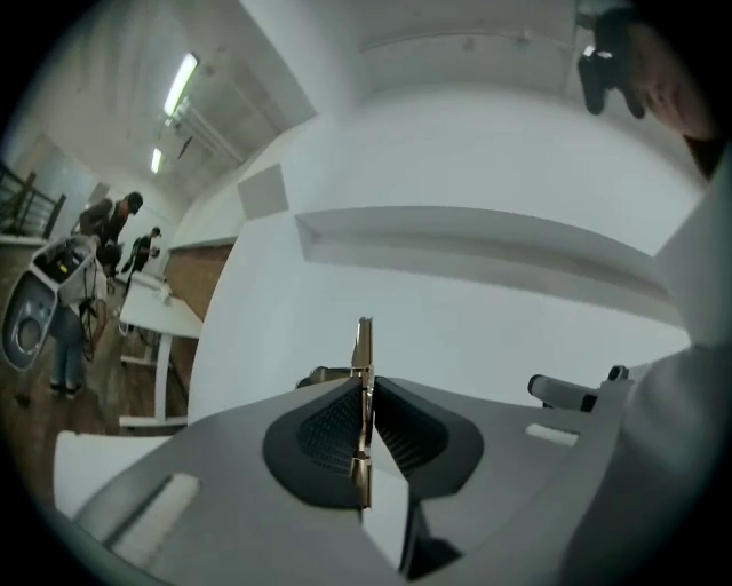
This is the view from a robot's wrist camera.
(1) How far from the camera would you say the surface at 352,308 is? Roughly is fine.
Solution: 60 cm
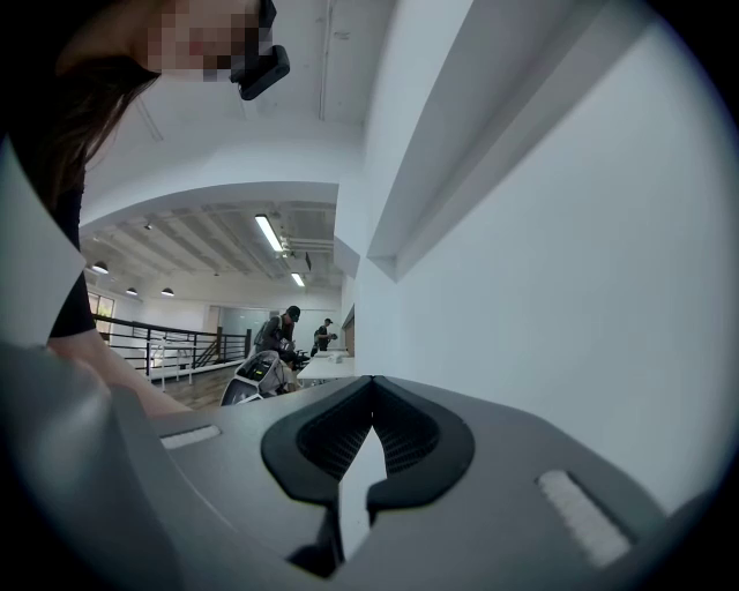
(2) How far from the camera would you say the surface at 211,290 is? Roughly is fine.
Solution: 507 cm
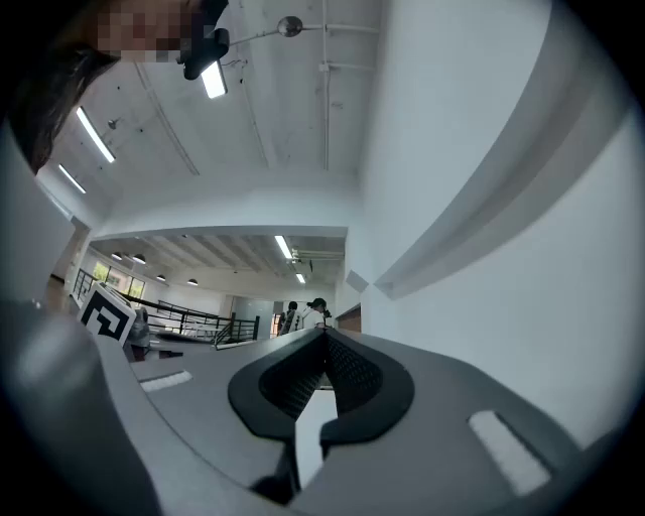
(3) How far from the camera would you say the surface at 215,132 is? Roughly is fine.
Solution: 143 cm
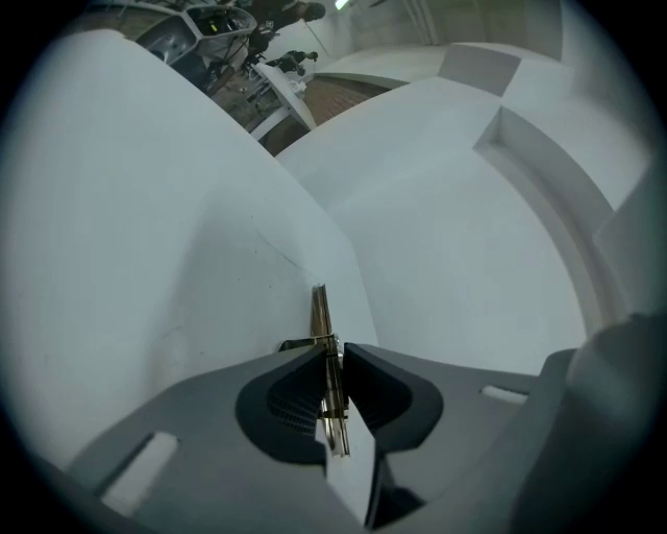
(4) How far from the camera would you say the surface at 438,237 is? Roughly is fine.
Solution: 40 cm
